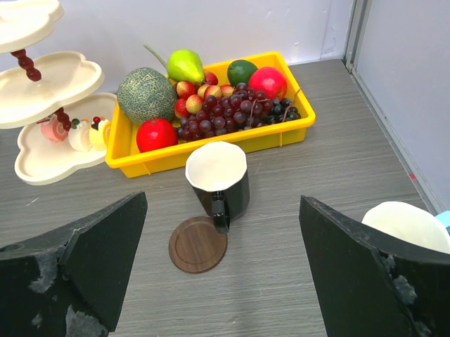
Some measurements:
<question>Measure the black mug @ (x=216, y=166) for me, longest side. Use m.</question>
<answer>I'd guess 0.115 m.</answer>
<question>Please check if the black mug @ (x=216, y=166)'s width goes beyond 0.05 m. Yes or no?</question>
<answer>yes</answer>
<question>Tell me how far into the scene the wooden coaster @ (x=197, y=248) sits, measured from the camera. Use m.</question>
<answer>0.407 m, roughly.</answer>
